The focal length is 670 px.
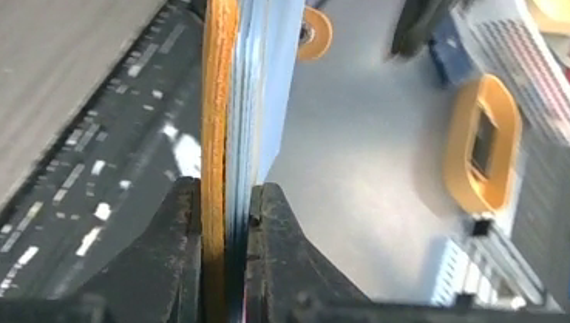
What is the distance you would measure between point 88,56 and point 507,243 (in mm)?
636

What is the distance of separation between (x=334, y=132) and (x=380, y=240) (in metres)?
0.13

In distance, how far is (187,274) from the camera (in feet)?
0.29

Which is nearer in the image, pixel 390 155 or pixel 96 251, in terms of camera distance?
pixel 96 251

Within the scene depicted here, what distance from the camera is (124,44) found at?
1.781ft

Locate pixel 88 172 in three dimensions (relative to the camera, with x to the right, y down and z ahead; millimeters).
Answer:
(-150, 8, 501)

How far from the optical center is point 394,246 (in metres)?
0.78

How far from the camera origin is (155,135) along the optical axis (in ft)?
1.81

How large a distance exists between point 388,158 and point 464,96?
0.19 metres

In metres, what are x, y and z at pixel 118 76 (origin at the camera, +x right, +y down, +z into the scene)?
(-0.137, -0.070, 0.535)

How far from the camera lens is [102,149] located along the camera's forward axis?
51.2 cm

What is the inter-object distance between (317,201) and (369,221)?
0.288 feet

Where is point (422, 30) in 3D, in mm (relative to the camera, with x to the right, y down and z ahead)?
(28, -28, 140)

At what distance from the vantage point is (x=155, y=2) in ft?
1.88

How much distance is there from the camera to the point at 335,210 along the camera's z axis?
70.9 cm

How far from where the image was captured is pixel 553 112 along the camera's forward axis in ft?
3.44

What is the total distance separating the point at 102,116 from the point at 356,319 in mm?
507

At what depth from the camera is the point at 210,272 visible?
0.329ft

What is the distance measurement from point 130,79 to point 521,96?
71.0cm
